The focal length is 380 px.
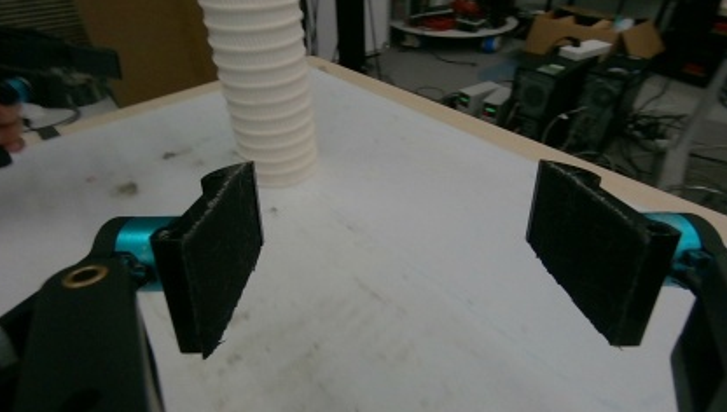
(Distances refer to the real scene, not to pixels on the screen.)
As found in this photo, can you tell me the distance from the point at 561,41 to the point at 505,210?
158.7cm

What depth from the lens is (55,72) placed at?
0.318 meters

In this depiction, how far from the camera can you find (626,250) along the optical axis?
75 millimetres

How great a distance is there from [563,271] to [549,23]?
260.2 centimetres

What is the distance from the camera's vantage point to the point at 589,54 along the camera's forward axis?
1480mm

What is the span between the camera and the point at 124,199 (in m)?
0.365

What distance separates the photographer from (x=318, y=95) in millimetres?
551

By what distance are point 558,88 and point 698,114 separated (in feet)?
1.631

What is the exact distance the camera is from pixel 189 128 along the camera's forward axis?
47.7cm

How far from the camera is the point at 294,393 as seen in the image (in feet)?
0.713

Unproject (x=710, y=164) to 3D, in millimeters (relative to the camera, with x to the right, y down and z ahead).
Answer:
(1352, -160, 1466)

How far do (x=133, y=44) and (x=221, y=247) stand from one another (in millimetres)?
1918

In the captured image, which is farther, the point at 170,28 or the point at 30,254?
the point at 170,28

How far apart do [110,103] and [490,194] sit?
7.035ft

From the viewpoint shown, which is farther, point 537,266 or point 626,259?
point 537,266

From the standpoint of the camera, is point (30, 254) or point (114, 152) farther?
point (114, 152)

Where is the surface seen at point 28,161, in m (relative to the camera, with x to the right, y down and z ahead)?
(-0.376, -0.050, 0.424)

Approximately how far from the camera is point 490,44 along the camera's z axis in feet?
8.806

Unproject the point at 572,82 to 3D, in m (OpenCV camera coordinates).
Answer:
(0.800, -0.472, 1.443)

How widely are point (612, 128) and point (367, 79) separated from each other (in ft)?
4.365

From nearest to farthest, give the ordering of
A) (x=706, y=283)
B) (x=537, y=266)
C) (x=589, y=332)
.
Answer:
(x=706, y=283) < (x=589, y=332) < (x=537, y=266)

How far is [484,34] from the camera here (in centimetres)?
262.5

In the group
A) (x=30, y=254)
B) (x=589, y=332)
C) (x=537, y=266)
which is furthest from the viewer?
(x=30, y=254)
